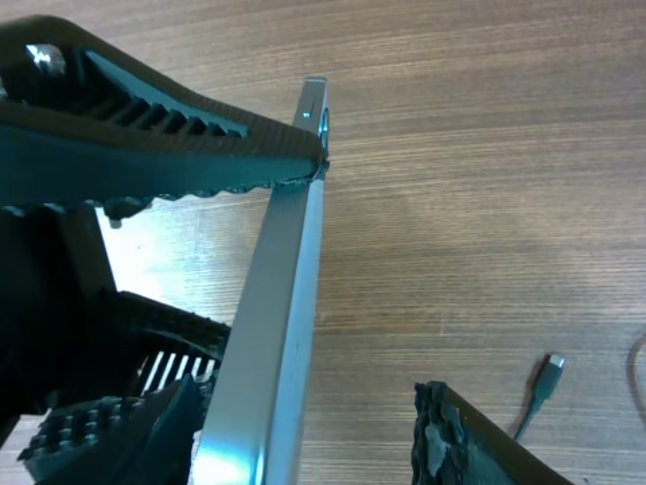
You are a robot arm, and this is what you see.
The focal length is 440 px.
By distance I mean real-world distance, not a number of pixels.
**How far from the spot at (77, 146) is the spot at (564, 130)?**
0.364 m.

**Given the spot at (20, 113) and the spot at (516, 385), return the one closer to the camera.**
The spot at (20, 113).

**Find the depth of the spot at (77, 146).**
0.074 m.

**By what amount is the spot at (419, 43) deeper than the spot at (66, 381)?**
0.243 m.

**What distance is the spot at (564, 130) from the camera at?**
0.345 m.

